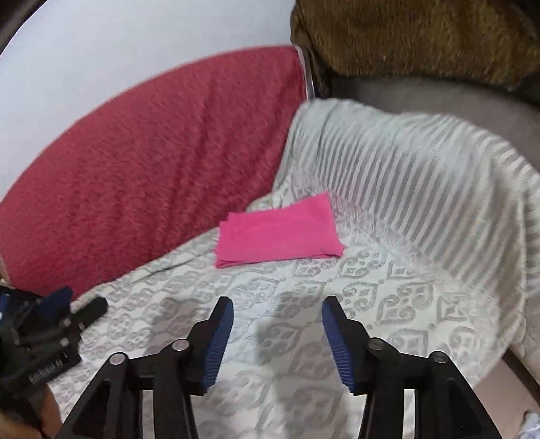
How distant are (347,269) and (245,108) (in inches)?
18.19

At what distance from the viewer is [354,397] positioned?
195 millimetres

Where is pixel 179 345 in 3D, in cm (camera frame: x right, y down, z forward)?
(-3.6, 4.8, 7.2)

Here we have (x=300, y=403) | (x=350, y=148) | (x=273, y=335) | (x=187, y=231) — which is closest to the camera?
(x=300, y=403)

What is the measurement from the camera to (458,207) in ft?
0.843

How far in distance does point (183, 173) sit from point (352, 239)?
43.1cm

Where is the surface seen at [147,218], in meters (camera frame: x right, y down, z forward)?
(-0.325, -0.010, 0.535)

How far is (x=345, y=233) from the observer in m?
0.472

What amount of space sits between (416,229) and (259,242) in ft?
1.085

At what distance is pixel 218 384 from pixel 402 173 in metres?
0.457

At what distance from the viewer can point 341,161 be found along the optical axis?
0.478 meters

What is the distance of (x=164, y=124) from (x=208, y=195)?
226mm

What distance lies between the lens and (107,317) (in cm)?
44.7

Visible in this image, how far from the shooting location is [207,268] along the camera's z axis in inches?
20.20

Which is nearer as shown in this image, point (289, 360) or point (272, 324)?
point (289, 360)

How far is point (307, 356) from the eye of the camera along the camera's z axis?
26.5cm

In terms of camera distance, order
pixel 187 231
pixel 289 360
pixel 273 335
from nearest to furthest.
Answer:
pixel 289 360 → pixel 273 335 → pixel 187 231

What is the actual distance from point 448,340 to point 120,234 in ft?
2.437

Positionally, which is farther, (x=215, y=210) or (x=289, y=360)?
(x=215, y=210)

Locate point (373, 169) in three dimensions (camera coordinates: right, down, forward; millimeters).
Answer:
(201, -101, 403)

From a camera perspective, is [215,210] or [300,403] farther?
[215,210]

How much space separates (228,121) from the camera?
21.22 inches

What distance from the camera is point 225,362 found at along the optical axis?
292 mm
